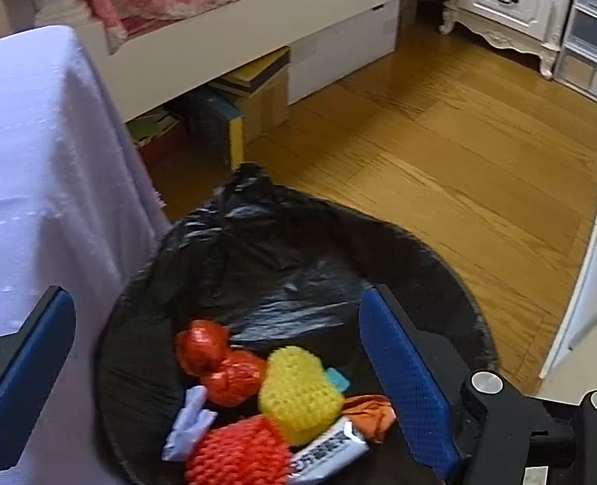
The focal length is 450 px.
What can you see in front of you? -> I can see a black-lined bin holding red, yellow, orange and silver items, a purple cloth, boxes under a piece of furniture, a wooden floor and white furniture legs.
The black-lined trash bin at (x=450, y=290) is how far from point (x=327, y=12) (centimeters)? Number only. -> 101.9
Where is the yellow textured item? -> In the black-lined bin
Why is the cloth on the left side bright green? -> It's not green; it's light purple.
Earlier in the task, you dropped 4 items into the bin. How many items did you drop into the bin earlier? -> I dropped 4 items into the bin earlier.
